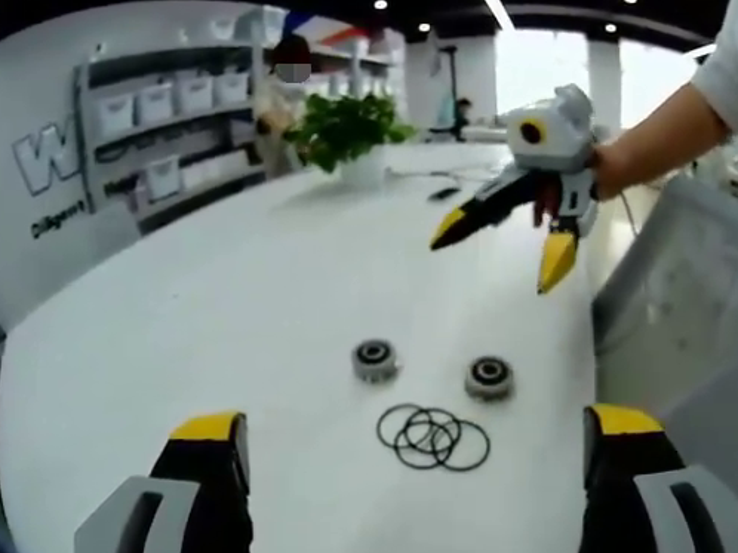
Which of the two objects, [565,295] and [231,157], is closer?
[565,295]

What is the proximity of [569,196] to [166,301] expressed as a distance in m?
0.58

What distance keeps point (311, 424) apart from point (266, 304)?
0.21m

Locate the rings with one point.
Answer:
(434, 436)

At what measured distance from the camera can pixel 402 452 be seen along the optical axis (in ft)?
0.67

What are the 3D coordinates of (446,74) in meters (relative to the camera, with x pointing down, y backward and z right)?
(-3.154, -4.094, 1.115)

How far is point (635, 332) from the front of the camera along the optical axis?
0.780 feet

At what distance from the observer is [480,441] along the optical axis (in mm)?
200

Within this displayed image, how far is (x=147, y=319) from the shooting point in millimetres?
414

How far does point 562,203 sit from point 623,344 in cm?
17.5

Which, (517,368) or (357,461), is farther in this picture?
(517,368)

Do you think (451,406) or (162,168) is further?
(162,168)

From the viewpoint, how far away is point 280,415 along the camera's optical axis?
24.8 cm

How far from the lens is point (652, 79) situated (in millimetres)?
2523

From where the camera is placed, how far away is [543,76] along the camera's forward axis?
11.522ft

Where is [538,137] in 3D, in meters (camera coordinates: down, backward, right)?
(-0.126, -0.232, 0.148)

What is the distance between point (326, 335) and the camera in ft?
1.11

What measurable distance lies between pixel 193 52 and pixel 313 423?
257.9 centimetres
